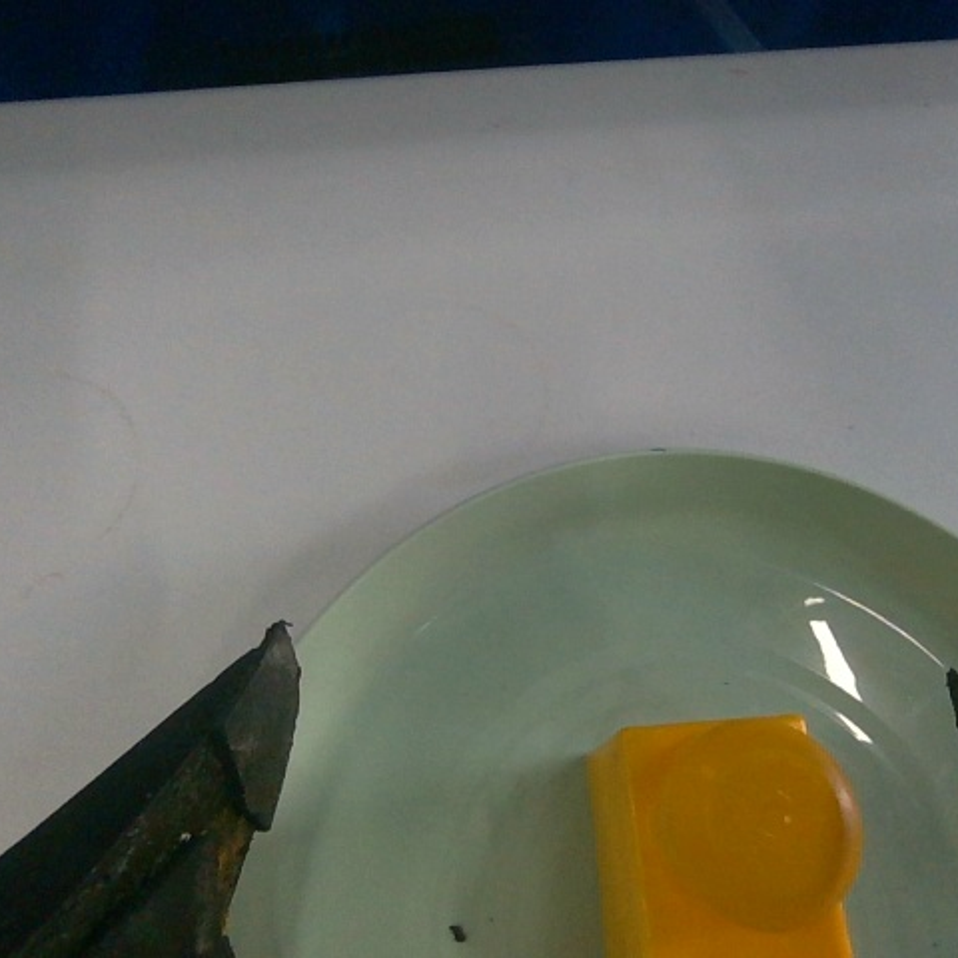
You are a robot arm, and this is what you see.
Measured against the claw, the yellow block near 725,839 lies right.
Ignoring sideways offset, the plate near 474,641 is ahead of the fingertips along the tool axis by 5 centimetres.
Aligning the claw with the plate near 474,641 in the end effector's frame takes 2 centimetres to the left and 4 centimetres down.
